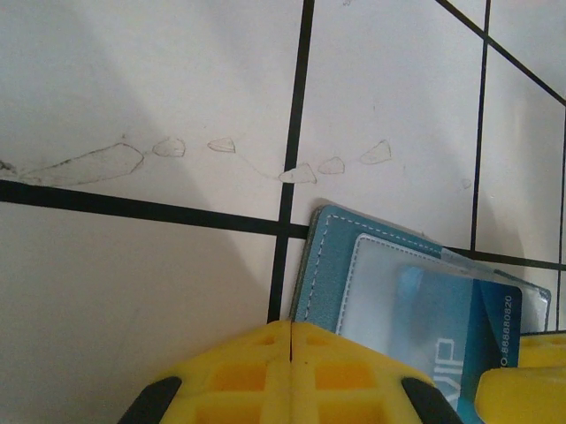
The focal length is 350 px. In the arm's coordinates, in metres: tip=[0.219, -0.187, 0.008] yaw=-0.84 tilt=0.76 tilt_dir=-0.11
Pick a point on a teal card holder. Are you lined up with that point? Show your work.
Teal card holder: pixel (321, 265)
Going straight down, the gripper lands at: (281, 339)
Error right in the image ~ 0.011 m
Error up in the image ~ 0.020 m
Image right, in the arm's axes = (cos(yaw), sin(yaw)) = (cos(-0.84), sin(-0.84)) = (0.667, -0.745)
Image up, in the arm's axes = (-sin(yaw), cos(yaw)) = (0.745, 0.667)
Move = error right * image right + error up * image up = 0.011 * (0.667, -0.745) + 0.020 * (0.745, 0.667) = (0.022, 0.005) m
Goal = tip + move = (0.219, -0.187) + (0.022, 0.005) = (0.241, -0.182) m
Length of the move = sqrt(0.022**2 + 0.005**2) = 0.023 m
Lined up (within 0.02 m)? 0.023 >= 0.02, so no
